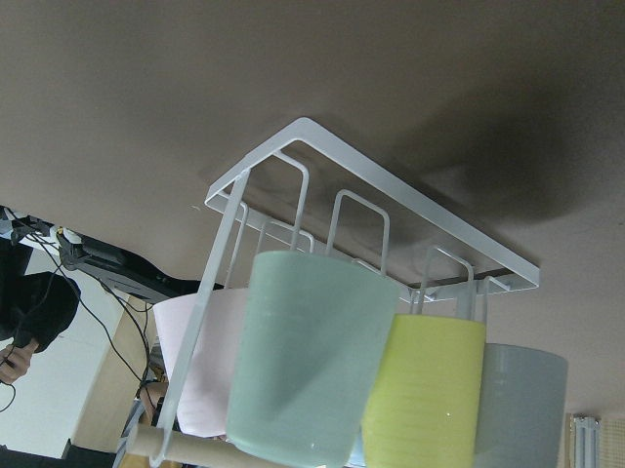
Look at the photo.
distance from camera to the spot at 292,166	29.2 cm
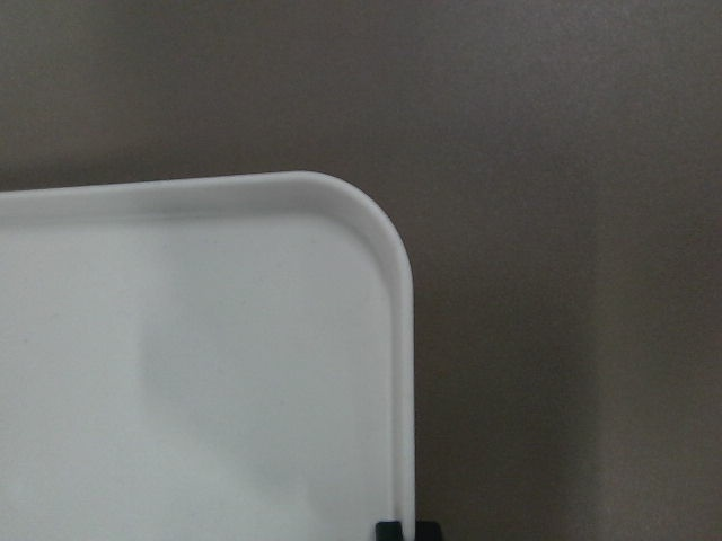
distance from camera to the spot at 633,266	18.1 cm
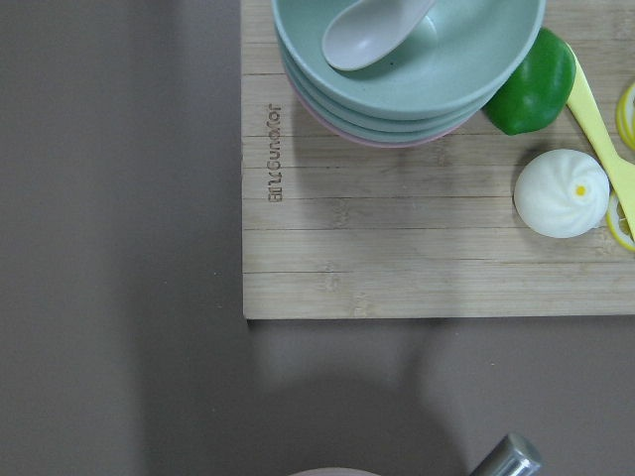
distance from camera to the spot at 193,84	34.6 cm
